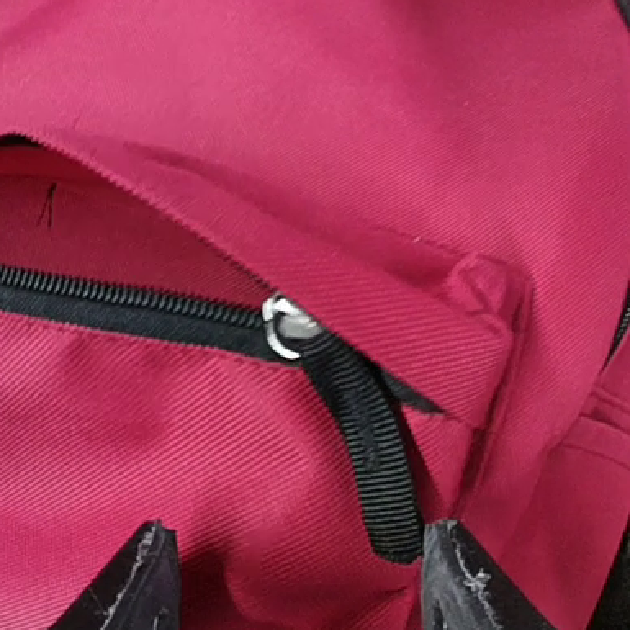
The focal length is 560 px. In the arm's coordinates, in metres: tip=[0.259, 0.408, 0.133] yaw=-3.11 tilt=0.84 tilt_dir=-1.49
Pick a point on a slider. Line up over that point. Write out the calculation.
Slider: at (285, 328)
Where the gripper would land: (299, 547)
Error right in the picture ≈ -0.002 m
Error up in the picture ≈ 0.039 m
Picture right, in the arm's axes = (cos(yaw), sin(yaw)) = (cos(-3.11), sin(-3.11)) = (-1.000, -0.032)
Picture up, in the arm's axes = (-sin(yaw), cos(yaw)) = (0.032, -1.000)
Move = error right × picture right + error up × picture up = -0.002 × (-1.000, -0.032) + 0.039 × (0.032, -1.000) = (0.003, -0.039) m
New position = tip + move = (0.259, 0.408) + (0.003, -0.039) = (0.262, 0.369) m
Distance to move = √(0.003² + (-0.039)²) = 0.039 m
Lined up already (within 0.02 m)? 0.039 ≥ 0.02, so no
